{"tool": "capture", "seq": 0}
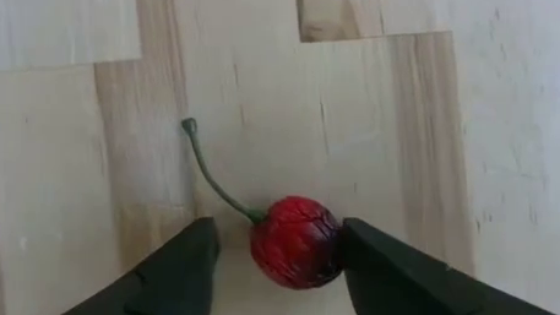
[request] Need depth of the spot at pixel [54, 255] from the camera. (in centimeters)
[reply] Estimated at 10.5 centimeters.
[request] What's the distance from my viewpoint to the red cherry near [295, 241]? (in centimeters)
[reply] That's 10.3 centimeters.
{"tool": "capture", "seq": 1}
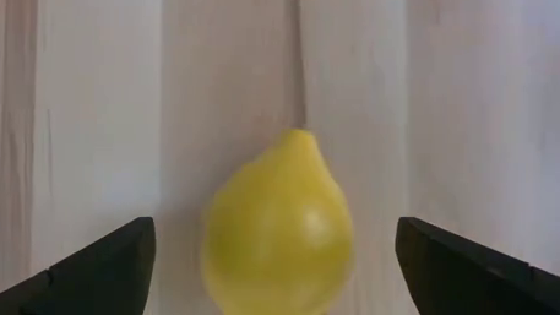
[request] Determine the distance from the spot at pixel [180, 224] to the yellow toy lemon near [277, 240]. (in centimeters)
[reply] approx 5.0 centimeters
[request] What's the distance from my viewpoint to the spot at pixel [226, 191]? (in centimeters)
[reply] Roughly 11.5 centimeters.
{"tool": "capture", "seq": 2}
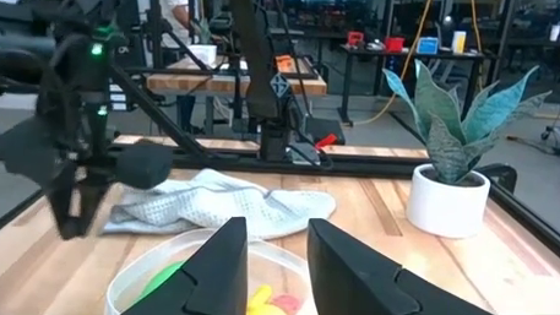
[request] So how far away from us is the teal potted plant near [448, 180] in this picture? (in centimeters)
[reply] 56.7 centimeters.
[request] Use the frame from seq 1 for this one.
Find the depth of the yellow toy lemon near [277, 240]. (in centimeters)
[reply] 10.1 centimeters.
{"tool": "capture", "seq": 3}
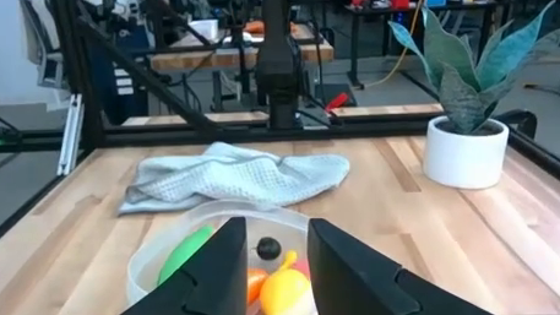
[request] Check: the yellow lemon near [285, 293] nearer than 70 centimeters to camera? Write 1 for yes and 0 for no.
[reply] 1
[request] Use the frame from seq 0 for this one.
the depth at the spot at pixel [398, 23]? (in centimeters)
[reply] Roughly 11.9 centimeters from the viewpoint.
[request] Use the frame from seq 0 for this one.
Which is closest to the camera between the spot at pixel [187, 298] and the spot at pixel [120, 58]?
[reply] That's the spot at pixel [187, 298].
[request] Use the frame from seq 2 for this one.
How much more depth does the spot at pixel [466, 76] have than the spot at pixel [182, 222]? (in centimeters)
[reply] by 341.5 centimeters
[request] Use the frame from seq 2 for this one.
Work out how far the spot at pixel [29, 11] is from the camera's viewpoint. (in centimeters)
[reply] 31.0 centimeters or so.
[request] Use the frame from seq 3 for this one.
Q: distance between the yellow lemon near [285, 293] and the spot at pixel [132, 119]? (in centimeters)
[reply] Around 69.0 centimeters.
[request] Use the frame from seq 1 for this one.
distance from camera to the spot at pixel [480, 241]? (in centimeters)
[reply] Estimated at 14.8 centimeters.
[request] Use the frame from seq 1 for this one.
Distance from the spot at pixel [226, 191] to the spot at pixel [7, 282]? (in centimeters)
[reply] ~8.6 centimeters
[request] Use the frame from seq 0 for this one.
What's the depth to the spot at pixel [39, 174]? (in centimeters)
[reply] It's 10.5 centimeters away.
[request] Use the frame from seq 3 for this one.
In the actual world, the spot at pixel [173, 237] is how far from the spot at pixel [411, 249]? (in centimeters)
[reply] Approximately 24.9 centimeters.
